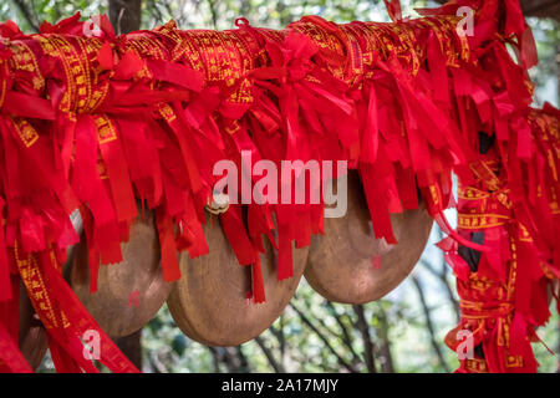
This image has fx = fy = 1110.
Report the depth value at the weathered metal bell at pixel x=227, y=292.
[A] 359 centimetres [B] 242 centimetres [C] 530 centimetres [D] 164 centimetres
Answer:
[B] 242 centimetres
Let me know the depth of the spot at x=254, y=98.
[A] 649 centimetres [B] 230 centimetres [C] 386 centimetres
Answer:
[B] 230 centimetres
Please report the distance between the lens and the spot at x=303, y=64.
[A] 233 centimetres [B] 420 centimetres
Answer:
[A] 233 centimetres
Depth reading at the spot at x=228, y=208?
[A] 236 centimetres [B] 109 centimetres
Answer:
[A] 236 centimetres
The weathered metal bell at pixel x=227, y=292 is how far from the spot at x=228, y=208?
[A] 12 centimetres [B] 20 centimetres
Answer:
[B] 20 centimetres
From where this photo was taken, how far away is the spot at x=312, y=141?
[A] 337 centimetres [B] 238 centimetres [C] 476 centimetres [D] 169 centimetres
Answer:
[B] 238 centimetres
How far is the spot at x=312, y=141 located from the spot at x=254, y=98?
[A] 17 centimetres [B] 28 centimetres
Answer:
[A] 17 centimetres
